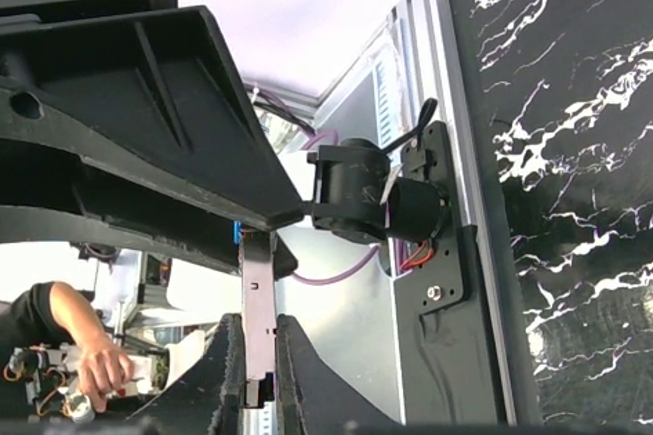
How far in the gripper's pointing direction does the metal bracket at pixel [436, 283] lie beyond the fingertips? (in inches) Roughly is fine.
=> 9
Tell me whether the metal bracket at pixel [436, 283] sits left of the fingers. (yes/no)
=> no
